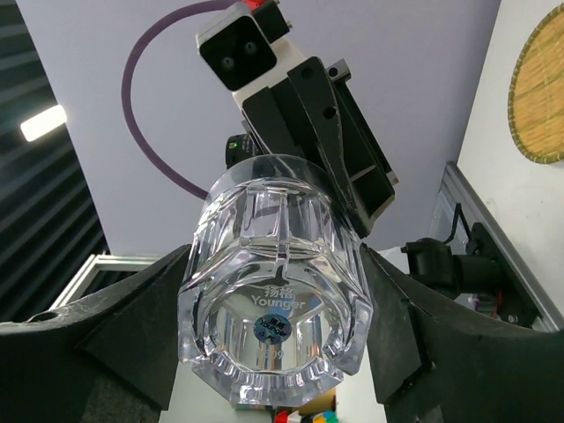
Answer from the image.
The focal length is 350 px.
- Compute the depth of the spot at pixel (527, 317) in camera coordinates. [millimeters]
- ~457 mm
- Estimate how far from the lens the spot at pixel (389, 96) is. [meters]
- ~0.693 m
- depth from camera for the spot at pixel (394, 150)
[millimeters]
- ~760 mm
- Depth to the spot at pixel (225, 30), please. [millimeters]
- ~216 mm
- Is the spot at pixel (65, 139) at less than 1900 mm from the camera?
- no
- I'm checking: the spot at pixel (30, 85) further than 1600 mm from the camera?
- yes
